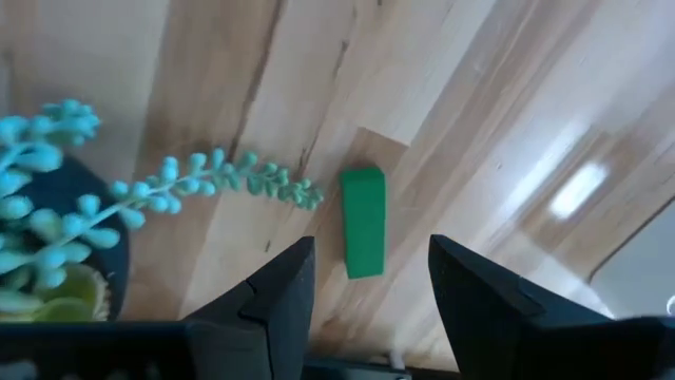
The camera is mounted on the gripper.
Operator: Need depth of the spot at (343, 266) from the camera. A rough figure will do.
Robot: 10 inches
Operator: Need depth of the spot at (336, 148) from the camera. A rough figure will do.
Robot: 8 inches
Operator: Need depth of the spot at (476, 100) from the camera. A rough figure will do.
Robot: 8 inches
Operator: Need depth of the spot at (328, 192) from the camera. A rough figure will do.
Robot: 8 inches
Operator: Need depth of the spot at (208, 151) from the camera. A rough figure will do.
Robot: 7 inches
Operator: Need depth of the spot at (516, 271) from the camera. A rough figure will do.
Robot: 11 inches
